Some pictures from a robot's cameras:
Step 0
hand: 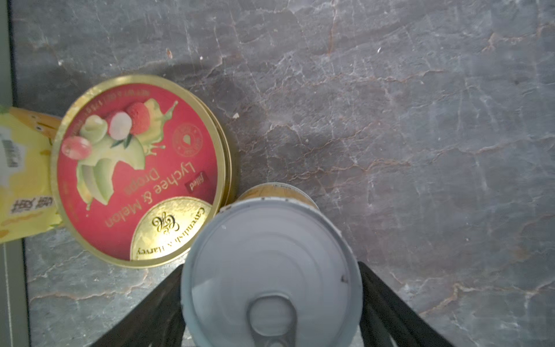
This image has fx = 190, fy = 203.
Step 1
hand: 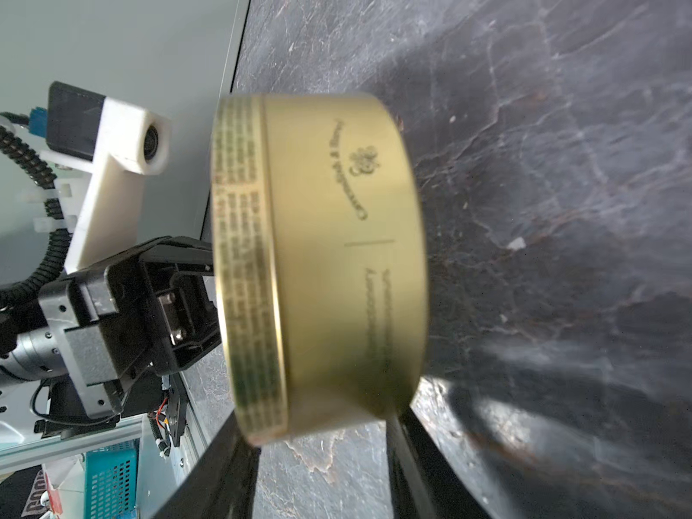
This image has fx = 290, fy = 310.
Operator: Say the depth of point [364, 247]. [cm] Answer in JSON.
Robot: {"answer_cm": 6.8}
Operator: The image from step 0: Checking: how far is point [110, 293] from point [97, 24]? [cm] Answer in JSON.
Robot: {"answer_cm": 19.1}
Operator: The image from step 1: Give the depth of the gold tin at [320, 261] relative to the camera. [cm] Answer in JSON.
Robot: {"answer_cm": 6.5}
